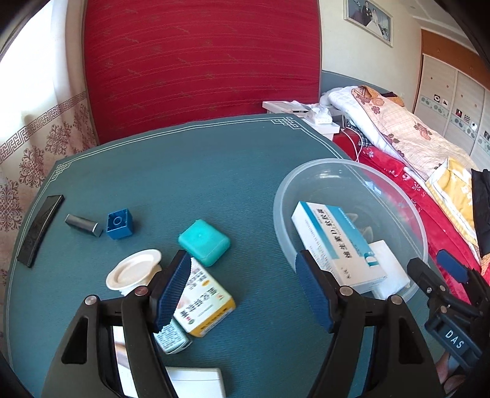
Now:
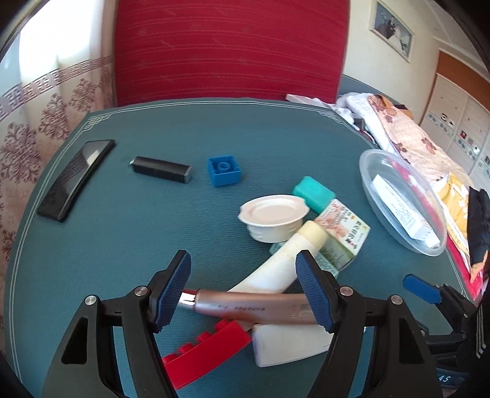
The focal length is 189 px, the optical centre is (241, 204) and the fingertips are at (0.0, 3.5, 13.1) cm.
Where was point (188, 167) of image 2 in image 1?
[95, 223]
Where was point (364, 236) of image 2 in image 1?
[215, 308]
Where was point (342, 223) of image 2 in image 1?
[186, 291]
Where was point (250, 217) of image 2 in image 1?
[113, 281]
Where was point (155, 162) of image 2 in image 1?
[77, 221]
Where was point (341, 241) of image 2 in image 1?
[175, 314]
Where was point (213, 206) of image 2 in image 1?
[107, 261]
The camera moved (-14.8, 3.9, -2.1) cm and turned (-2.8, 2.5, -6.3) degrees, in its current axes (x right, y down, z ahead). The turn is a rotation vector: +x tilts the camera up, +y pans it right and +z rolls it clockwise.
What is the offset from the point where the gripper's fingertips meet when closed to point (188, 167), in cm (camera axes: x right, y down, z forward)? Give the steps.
In image 1: (95, 223)
Lens distortion: too large to triangulate
Depth by eye ≈ 21.5 cm
Right of the camera ≈ -6.2 cm
Down from the camera ≈ -4.5 cm
Offset = (right, down, depth) − fingertips = (-6.2, -4.5, 21.5) − (0.0, 3.5, 13.1) = (-6.2, -8.0, 8.4) cm
Is that point where the fingertips would close? no
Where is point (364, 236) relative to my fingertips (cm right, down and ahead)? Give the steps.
In image 1: (215, 308)
Lens distortion: too large to triangulate
Depth by eye ≈ 14.6 cm
Right of the camera ≈ 11.5 cm
Down from the camera ≈ 3.0 cm
Offset = (right, down, depth) − fingertips = (11.5, 3.0, 14.6) − (0.0, 3.5, 13.1) = (11.5, -0.5, 1.5) cm
Is that point where the fingertips would close? no
